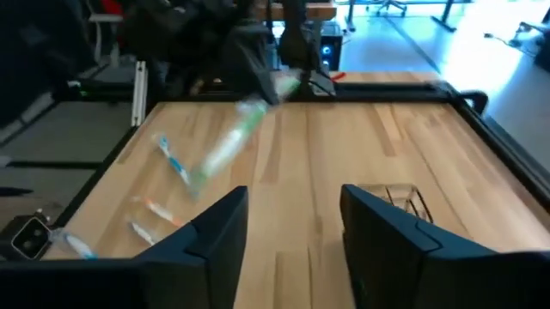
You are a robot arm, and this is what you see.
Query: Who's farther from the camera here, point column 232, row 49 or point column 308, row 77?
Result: Point column 308, row 77.
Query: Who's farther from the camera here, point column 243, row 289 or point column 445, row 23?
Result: Point column 445, row 23.
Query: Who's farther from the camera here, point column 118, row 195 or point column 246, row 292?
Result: Point column 118, row 195.
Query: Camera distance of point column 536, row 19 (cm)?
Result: 327.9 cm.
